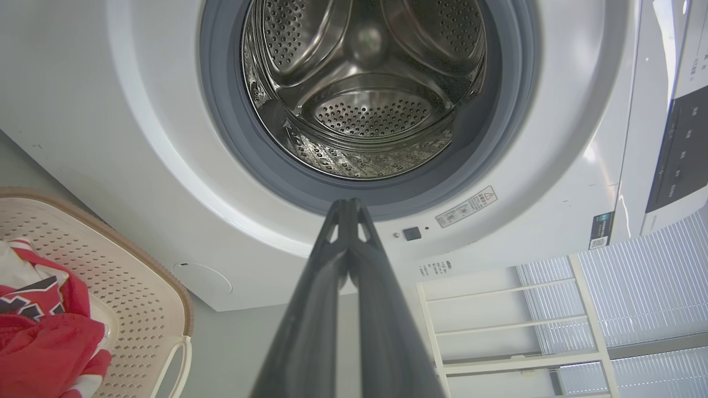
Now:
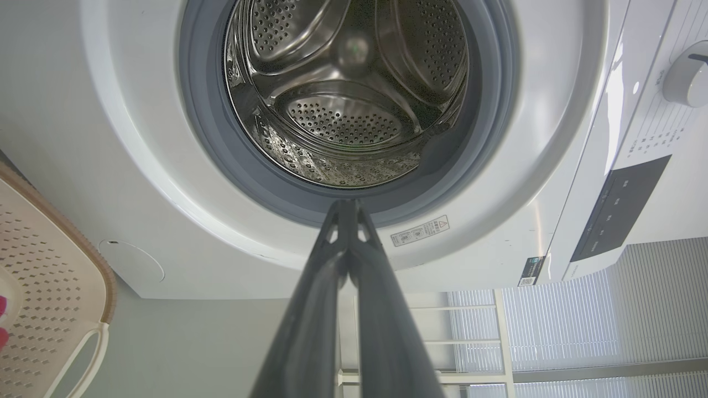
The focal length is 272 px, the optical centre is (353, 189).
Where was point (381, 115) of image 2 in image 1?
[407, 100]
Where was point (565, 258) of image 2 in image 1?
[639, 209]
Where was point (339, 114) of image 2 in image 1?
[365, 108]
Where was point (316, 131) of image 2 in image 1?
[346, 130]
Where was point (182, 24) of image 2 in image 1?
[199, 55]
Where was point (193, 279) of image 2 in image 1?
[257, 288]
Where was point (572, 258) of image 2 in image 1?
[647, 209]
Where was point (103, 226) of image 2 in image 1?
[173, 251]
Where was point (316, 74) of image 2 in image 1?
[335, 74]
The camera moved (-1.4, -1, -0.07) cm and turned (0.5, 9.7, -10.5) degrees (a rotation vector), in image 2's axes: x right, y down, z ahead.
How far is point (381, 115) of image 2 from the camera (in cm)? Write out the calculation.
In image 1: (407, 100)
Lens distortion: small
Without the rotation = (407, 100) rotated by (-0.5, -9.7, 10.5) degrees = (375, 112)
Shift in x = 375 − 381 = -6 px, too small to triangulate
Estimated depth ≈ 69.0 cm
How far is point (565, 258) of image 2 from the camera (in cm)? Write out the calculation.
In image 1: (639, 209)
Lens distortion: too large to triangulate
Estimated depth ≈ 37.7 cm
